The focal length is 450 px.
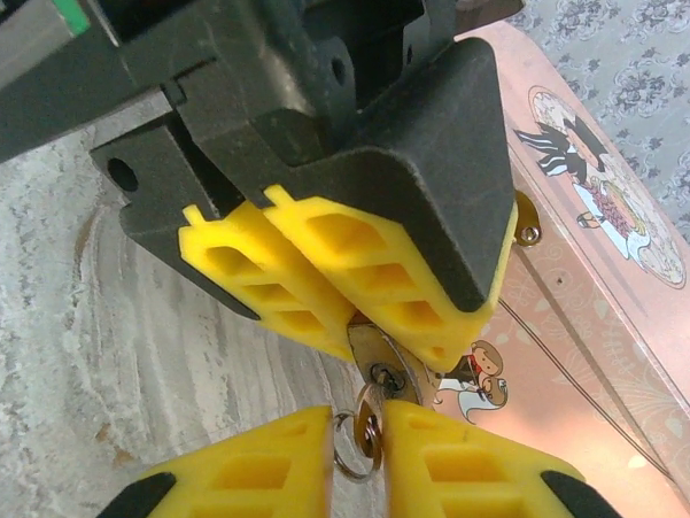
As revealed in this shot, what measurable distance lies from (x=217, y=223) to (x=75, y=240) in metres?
0.09

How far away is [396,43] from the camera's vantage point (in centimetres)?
6.7

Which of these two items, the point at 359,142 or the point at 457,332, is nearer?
the point at 359,142

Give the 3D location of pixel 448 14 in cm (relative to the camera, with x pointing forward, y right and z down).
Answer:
(8.6, 2.0, -4.8)

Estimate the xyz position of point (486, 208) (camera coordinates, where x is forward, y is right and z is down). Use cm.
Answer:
(7.5, 2.4, -0.9)

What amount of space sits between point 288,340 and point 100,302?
6.2 centimetres

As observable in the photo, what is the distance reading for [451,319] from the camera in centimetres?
7.9

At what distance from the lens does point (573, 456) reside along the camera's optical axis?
160 millimetres

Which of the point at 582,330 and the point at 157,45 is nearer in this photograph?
the point at 157,45

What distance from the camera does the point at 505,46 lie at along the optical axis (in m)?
0.23

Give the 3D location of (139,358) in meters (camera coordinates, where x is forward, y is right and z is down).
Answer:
(0.127, -0.058, 0.028)

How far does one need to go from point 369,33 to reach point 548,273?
0.364ft

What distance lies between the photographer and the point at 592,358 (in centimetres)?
14.7

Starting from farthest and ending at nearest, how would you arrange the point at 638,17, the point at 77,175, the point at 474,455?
the point at 638,17, the point at 77,175, the point at 474,455

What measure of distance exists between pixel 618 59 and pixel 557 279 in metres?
0.49

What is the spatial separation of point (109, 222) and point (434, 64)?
114 millimetres

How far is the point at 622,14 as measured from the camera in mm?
491

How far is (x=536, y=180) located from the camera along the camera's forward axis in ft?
0.48

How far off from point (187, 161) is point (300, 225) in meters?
0.02

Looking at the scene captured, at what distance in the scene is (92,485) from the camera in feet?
0.35

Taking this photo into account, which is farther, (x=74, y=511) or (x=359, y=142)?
(x=74, y=511)

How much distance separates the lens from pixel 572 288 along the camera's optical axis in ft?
0.47

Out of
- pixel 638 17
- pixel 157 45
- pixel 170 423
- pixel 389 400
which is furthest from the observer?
pixel 638 17
